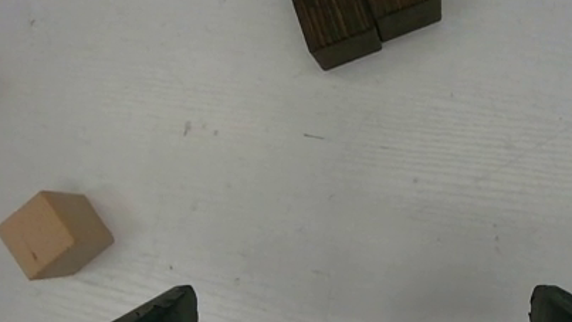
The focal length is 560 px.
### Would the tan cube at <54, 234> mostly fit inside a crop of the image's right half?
no

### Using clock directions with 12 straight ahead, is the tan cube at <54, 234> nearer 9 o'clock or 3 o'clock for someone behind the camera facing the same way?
9 o'clock

